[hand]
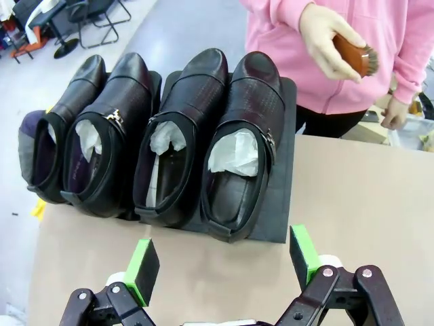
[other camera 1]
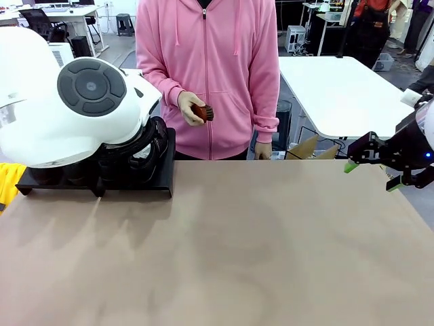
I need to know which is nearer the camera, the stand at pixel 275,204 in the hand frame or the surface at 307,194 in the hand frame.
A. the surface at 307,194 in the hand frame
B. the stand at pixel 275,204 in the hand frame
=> B. the stand at pixel 275,204 in the hand frame
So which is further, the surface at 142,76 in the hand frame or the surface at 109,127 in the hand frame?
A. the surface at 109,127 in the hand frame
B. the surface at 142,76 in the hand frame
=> B. the surface at 142,76 in the hand frame
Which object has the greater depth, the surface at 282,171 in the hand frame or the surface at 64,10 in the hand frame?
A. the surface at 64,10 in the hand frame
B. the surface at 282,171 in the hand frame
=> A. the surface at 64,10 in the hand frame
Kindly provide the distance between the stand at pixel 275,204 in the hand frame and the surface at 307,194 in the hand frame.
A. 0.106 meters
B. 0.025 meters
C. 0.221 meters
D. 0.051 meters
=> A. 0.106 meters
